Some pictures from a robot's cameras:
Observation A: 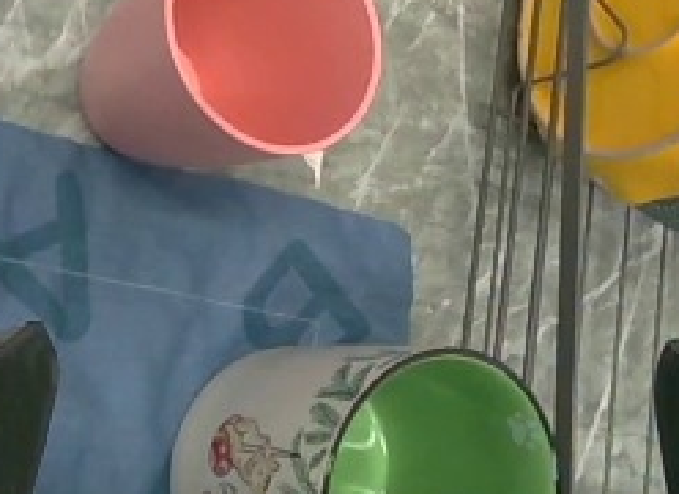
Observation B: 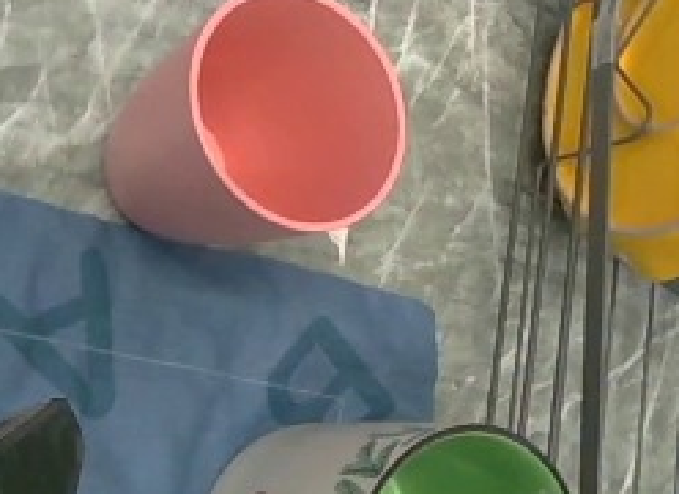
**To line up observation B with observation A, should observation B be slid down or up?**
up

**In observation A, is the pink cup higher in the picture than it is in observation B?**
yes

